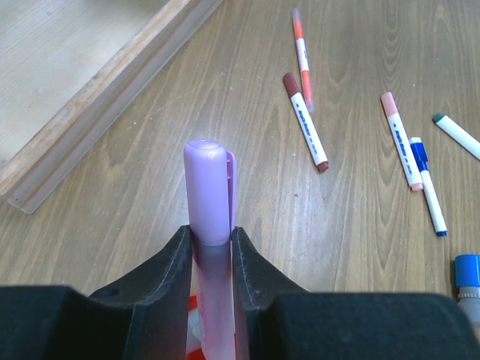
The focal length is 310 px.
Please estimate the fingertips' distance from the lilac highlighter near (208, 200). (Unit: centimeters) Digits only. 3
